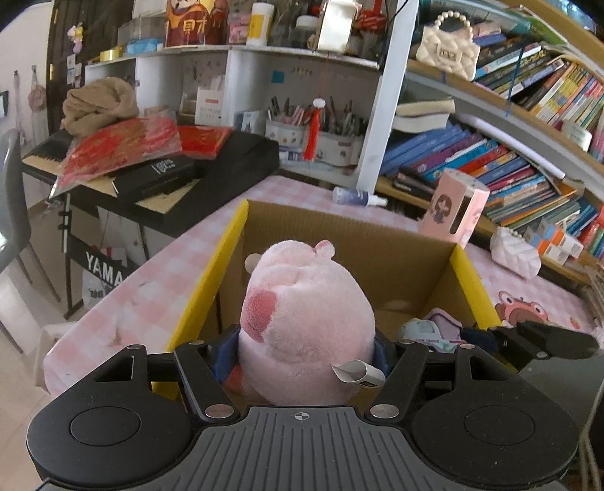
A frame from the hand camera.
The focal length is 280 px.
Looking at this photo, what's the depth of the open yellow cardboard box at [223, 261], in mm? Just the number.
215
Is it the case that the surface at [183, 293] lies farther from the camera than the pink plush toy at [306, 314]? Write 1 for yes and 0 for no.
1
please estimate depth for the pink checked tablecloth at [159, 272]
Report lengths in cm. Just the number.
33.4
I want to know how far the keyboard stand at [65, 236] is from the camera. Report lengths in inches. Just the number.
34.3
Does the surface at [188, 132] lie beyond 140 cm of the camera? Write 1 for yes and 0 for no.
0
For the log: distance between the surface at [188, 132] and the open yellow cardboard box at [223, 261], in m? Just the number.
0.565
